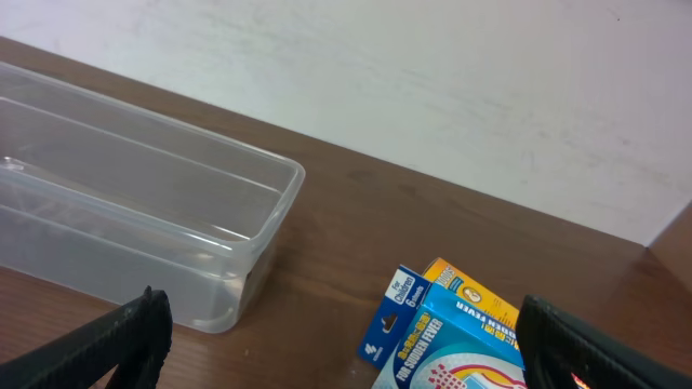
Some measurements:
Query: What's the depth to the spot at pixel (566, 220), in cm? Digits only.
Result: 62.6
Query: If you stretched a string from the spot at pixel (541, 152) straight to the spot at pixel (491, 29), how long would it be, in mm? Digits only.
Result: 217
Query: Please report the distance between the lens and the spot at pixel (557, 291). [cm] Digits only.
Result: 43.1
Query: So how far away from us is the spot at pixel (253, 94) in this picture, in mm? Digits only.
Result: 594
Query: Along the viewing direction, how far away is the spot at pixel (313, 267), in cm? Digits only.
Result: 34.5
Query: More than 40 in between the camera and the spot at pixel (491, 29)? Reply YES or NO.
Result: NO
